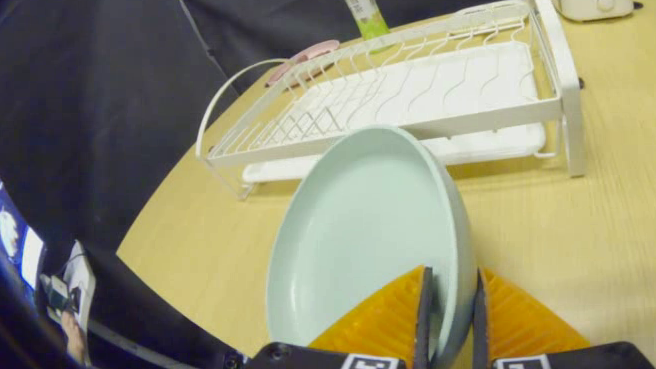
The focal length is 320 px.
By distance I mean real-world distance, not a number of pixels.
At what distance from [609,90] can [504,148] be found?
0.573 ft

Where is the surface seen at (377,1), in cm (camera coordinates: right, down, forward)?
(9.0, -55.2, 72.7)

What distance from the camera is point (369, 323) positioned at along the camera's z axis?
0.350 feet

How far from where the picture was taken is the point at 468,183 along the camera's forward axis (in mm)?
248

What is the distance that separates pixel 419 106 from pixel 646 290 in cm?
32.2

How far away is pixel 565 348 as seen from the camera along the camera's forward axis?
0.065 m

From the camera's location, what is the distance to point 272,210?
1.228 ft

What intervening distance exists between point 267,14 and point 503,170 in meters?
0.946

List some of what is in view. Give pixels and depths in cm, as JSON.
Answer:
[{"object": "table", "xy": [655, 227], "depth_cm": 12.3}, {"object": "rack", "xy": [416, 86], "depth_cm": 39.8}]

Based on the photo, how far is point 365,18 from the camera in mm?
557

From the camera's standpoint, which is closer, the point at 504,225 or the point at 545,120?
the point at 545,120

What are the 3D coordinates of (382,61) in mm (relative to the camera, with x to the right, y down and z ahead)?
(90, -260, 555)

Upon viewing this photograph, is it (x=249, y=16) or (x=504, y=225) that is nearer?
(x=504, y=225)

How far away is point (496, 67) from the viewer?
33.9 cm

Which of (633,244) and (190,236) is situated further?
(190,236)

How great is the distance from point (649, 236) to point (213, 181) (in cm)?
57.5

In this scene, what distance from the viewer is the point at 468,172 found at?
256 millimetres

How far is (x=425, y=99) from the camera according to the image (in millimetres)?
364
